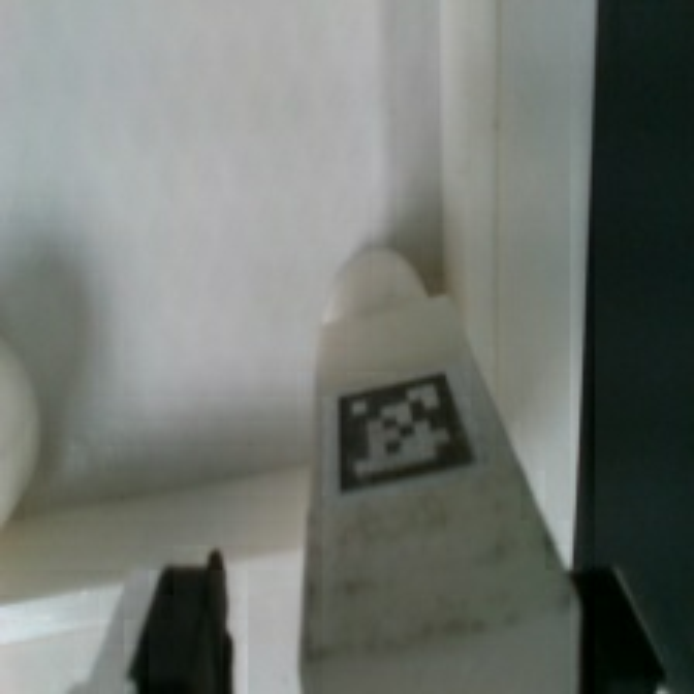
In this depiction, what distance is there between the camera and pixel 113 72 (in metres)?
0.125

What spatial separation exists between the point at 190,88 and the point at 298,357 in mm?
49

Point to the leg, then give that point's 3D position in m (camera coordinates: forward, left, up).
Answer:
[410, 466], at (0.073, -0.009, -0.010)

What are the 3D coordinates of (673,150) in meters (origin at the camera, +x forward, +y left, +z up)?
(0.135, -0.088, 0.030)

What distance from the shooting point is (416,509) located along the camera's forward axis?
66 mm

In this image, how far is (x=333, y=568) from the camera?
61mm

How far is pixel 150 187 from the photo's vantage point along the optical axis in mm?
130

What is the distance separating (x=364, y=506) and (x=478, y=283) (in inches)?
2.22

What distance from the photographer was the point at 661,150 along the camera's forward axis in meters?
0.135

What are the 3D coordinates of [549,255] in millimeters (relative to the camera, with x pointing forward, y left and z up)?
(112, -45, 11)

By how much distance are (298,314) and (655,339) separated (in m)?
0.104

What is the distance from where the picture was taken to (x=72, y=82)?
0.124 m

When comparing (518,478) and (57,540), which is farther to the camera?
(57,540)

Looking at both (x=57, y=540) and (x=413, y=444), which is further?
(x=57, y=540)

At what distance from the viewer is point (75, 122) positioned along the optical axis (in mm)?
126

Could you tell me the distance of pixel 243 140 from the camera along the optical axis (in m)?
0.129

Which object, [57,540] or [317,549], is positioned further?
[57,540]

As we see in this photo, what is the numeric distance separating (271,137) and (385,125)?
0.100 feet
